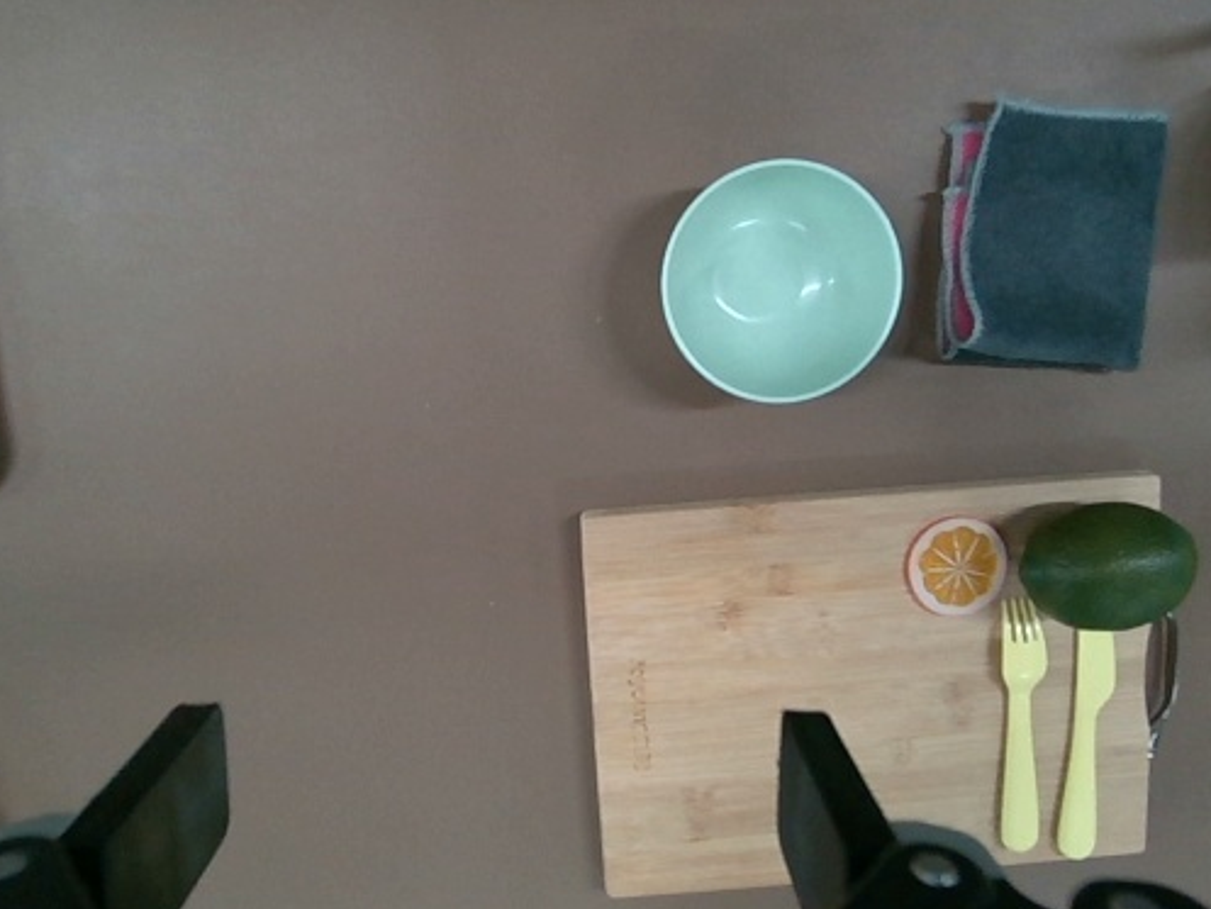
* **the blue bowl @ column 780, row 279 width (centimetres):** 12.0
